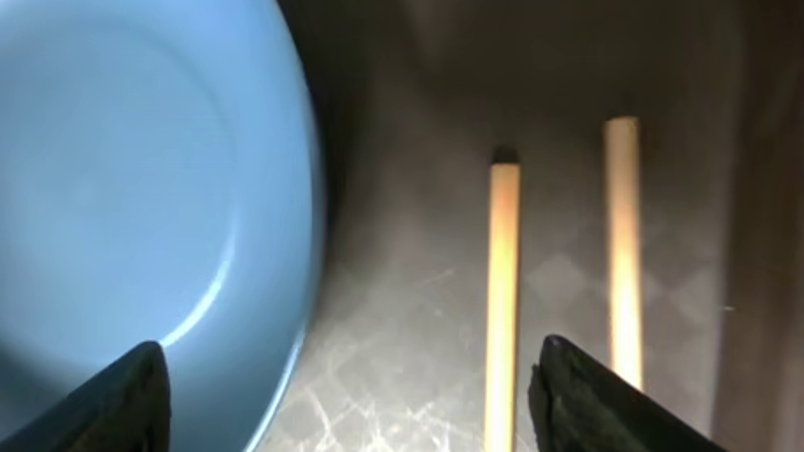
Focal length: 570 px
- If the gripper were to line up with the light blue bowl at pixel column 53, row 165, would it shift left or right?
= left
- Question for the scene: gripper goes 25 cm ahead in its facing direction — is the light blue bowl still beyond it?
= Nope.
